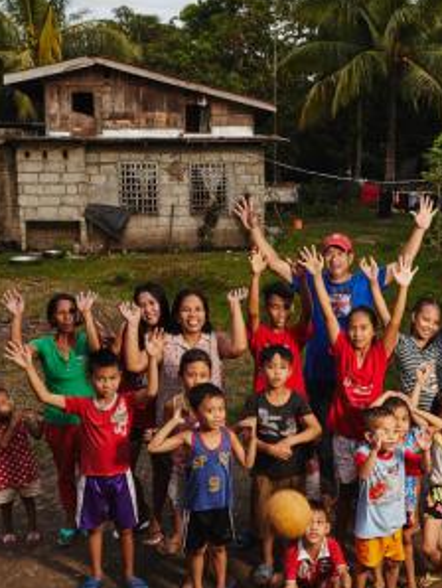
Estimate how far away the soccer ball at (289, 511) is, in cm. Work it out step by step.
Edge pixels: (289, 488), (289, 539)
Physical size ≈ 27.0 cm
Size in pixels = 539 − 488 = 51 px
Focal length ≈ 740 px
Depth = focal length × physical size / size in pixels = 740 × 27.0 / 51 = 391.8 cm
